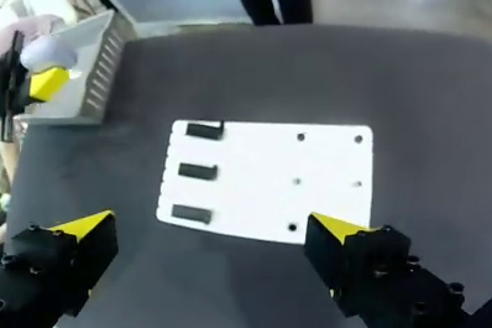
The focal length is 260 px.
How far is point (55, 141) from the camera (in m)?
0.52
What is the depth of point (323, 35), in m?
0.39
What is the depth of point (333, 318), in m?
0.25
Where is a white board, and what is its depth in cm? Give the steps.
Pixel: (282, 171)
Endpoints: (262, 239), (266, 124)
Size in the image = sqrt((266 - 262)^2 + (239 - 124)^2) = 115 px
Physical size: about 15.8 cm
Depth = focal length * physical size / size in the image = 260 * 15.8 / 115 = 35.7 cm
